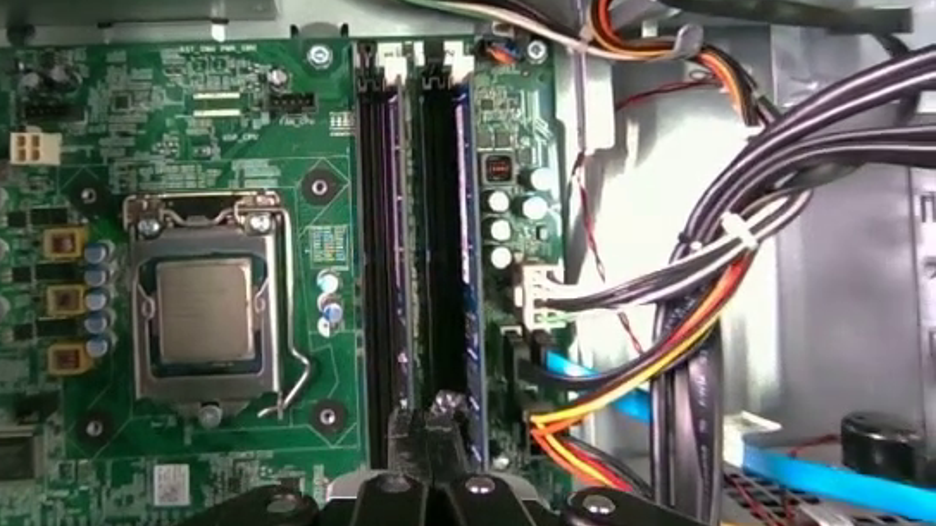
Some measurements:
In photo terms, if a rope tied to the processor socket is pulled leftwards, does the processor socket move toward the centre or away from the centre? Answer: away from the centre
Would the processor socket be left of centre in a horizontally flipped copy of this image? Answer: no
